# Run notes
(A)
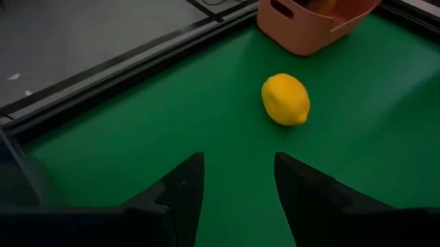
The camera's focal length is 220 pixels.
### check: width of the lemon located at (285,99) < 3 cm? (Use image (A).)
no

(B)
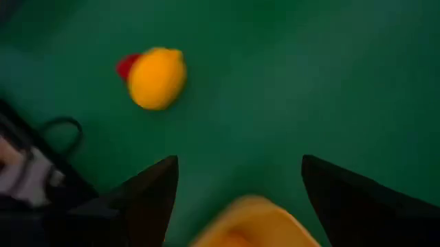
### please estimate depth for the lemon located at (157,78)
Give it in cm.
22.6 cm

